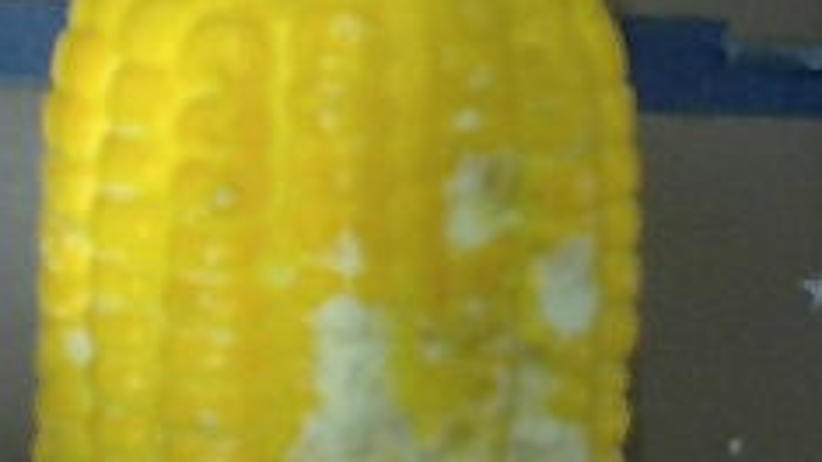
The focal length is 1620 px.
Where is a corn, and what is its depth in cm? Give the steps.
Location: (337, 260)
Edges: (40, 383), (627, 405)
Span in pixels = sqrt((627 - 40)^2 + (405 - 383)^2) = 587 px
Actual span: about 4.9 cm
Distance from the camera = focal length * actual span / span in pixels = 1620 * 4.9 / 587 = 13.5 cm
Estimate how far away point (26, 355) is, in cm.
16.8
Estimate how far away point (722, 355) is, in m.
0.17
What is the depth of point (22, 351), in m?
0.17
